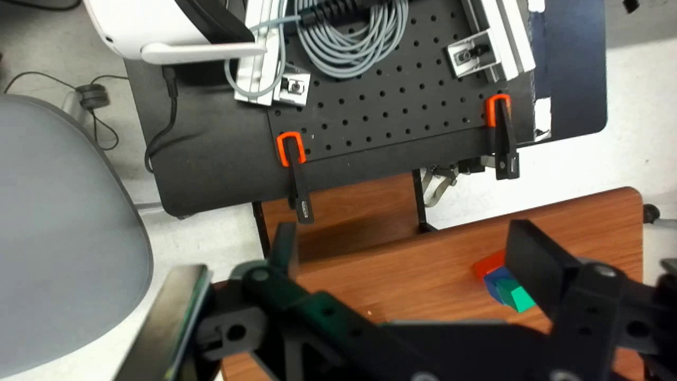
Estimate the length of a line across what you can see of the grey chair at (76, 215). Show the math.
Real size ≈ 41.9 cm
Edge pixels: (76, 121), (76, 350)
Size in the image = 350 - 121 = 229 px
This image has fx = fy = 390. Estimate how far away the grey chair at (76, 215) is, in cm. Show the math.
Distance from the camera = focal length × real size / size in the image = 390 × 41.9 / 229 = 71.4 cm
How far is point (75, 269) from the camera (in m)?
0.668
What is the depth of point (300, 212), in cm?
46.7
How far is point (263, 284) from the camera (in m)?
0.109
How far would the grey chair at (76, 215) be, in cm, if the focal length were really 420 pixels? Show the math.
Distance from the camera = focal length × real size / size in the image = 420 × 41.9 / 229 = 76.8 cm
